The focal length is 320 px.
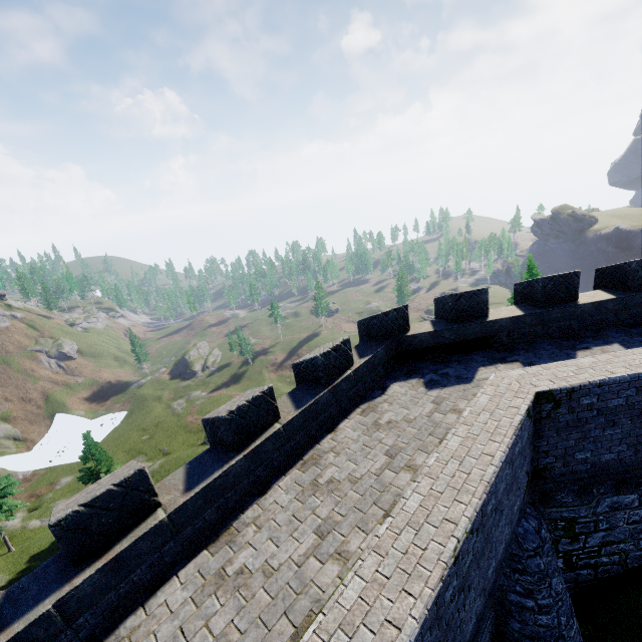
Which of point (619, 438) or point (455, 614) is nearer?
point (455, 614)

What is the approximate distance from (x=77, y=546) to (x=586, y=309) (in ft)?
46.5

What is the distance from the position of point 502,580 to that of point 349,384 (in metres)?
6.24

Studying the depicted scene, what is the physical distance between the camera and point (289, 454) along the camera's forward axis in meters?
7.58

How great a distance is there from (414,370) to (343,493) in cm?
510

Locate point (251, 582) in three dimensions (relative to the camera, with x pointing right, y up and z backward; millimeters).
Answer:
(-1144, -4290, -5270)

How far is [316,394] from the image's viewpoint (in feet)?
27.1

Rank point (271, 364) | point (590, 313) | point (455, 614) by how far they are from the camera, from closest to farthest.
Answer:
point (455, 614) → point (590, 313) → point (271, 364)

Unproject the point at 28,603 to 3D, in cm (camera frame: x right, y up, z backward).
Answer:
(-412, -398, -453)

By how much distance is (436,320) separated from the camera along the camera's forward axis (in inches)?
448

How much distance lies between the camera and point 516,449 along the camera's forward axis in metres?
6.02

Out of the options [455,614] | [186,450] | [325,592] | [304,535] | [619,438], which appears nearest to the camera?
[455,614]

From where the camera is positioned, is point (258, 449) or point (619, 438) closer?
point (258, 449)

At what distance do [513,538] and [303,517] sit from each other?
4.33 meters

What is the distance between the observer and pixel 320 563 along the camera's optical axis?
5363 millimetres

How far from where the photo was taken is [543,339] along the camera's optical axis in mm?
10867

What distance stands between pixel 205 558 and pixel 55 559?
7.52ft

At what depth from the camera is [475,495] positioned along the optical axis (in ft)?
15.9

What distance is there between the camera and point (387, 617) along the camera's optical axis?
12.0 ft

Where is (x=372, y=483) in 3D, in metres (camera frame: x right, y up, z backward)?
(1.07, -3.36, -6.66)

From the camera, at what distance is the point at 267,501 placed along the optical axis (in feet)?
22.0

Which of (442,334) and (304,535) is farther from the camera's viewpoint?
(442,334)

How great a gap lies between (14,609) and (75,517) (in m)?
1.28
